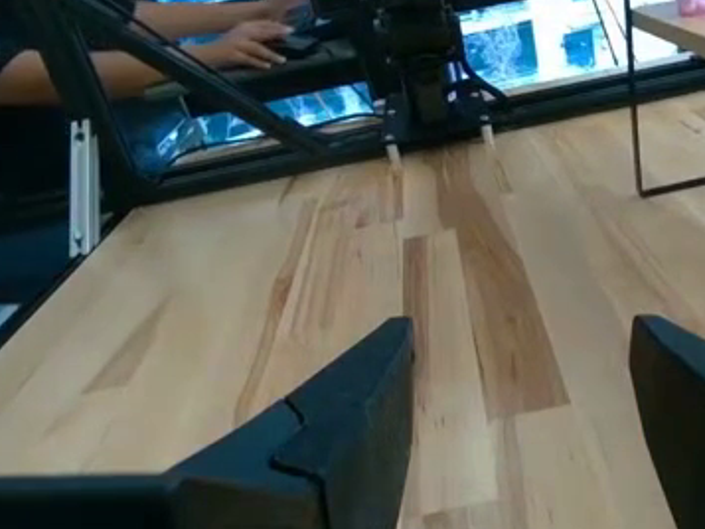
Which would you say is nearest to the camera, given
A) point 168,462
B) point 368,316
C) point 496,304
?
point 168,462

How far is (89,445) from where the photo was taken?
1.313 feet

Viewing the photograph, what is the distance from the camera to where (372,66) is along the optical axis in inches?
27.71

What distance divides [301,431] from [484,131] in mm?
652

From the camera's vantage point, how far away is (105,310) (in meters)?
0.551

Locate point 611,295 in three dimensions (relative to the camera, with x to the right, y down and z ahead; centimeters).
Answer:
(16.2, 2.0, 38.2)

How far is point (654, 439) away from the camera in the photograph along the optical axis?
0.295 feet

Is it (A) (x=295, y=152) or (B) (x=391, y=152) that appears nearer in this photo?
(B) (x=391, y=152)

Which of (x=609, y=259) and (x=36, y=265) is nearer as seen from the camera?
(x=609, y=259)

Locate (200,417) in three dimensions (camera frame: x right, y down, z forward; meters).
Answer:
(-0.084, 0.087, 0.394)

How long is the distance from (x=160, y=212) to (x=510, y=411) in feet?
1.709

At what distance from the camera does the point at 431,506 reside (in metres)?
0.288

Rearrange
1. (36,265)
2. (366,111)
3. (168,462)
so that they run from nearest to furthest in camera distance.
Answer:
(168,462), (36,265), (366,111)

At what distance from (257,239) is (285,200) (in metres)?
0.085

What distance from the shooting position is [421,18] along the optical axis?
24.90 inches

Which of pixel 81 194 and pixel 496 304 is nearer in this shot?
pixel 496 304

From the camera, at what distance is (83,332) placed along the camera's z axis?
52.9cm

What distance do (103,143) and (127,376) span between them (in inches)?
14.44

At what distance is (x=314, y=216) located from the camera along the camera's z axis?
2.026 feet

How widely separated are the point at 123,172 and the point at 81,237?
9.8 centimetres

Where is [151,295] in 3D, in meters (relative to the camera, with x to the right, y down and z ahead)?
(-0.158, 0.024, 0.555)

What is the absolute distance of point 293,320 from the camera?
0.459 meters
